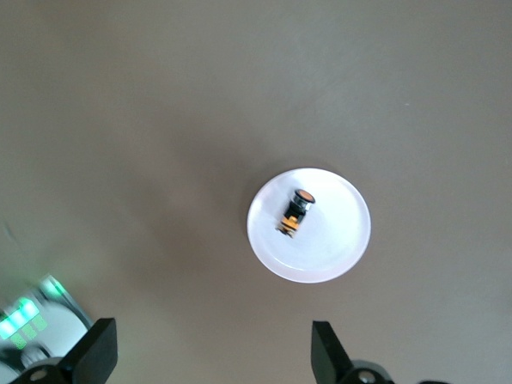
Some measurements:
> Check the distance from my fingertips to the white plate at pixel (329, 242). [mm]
The gap is 394mm.
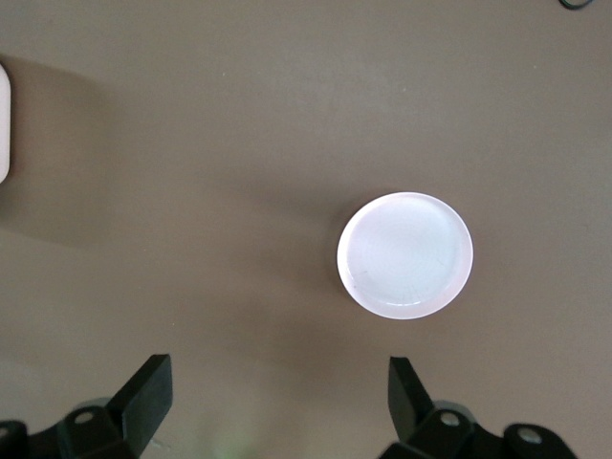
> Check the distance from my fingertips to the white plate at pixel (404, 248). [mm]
The gap is 392mm.
